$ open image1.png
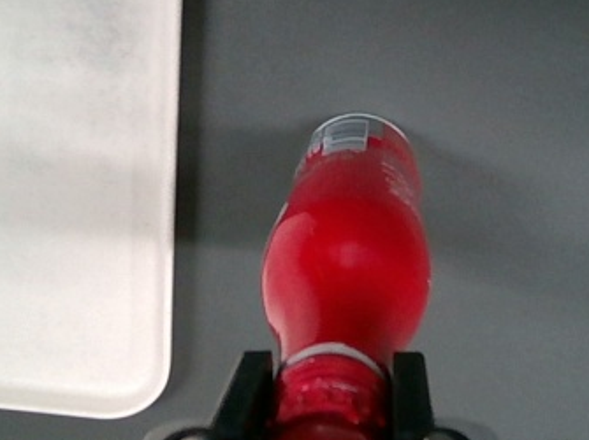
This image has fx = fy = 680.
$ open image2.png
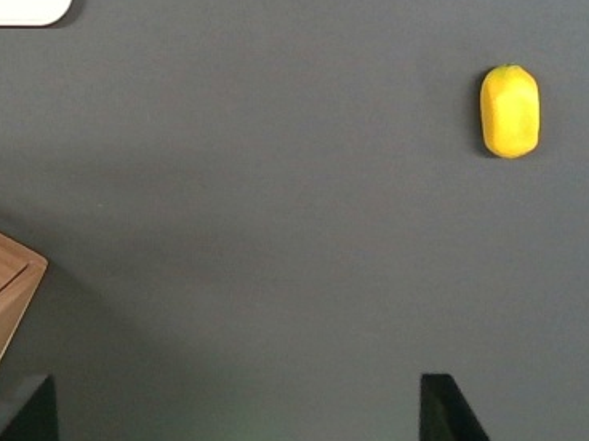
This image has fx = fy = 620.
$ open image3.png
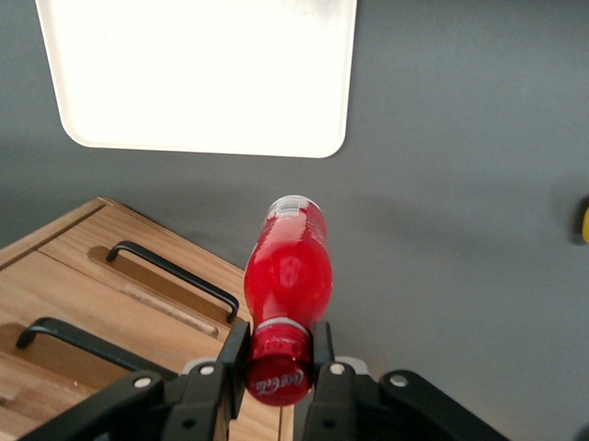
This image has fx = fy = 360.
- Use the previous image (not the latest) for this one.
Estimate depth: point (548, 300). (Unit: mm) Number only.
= 636
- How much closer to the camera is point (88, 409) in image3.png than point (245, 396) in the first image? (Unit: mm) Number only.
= 44
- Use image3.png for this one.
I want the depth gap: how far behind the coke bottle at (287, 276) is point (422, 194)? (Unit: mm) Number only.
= 339
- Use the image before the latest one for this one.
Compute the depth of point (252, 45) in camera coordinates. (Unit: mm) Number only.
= 550
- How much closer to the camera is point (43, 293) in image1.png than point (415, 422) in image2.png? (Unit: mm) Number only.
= 351
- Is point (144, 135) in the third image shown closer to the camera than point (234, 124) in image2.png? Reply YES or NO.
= YES.
